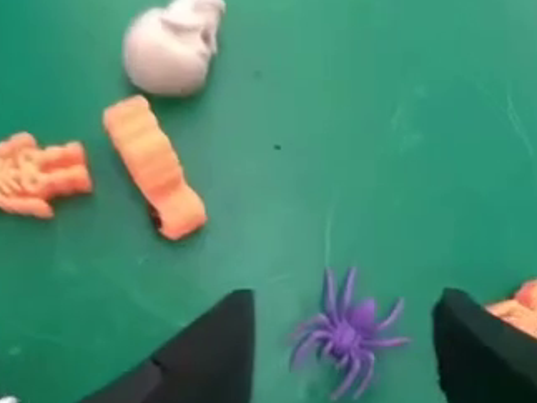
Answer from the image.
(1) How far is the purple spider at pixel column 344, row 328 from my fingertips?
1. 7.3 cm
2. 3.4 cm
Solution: 2.
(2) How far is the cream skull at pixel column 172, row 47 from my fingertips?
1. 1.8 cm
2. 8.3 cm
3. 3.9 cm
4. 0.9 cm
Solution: 2.
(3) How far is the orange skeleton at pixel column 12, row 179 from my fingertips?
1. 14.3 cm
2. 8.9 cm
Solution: 2.
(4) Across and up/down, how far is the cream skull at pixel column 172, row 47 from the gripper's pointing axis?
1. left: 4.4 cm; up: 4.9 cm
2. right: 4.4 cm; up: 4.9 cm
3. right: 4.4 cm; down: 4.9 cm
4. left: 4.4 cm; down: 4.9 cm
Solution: 1.
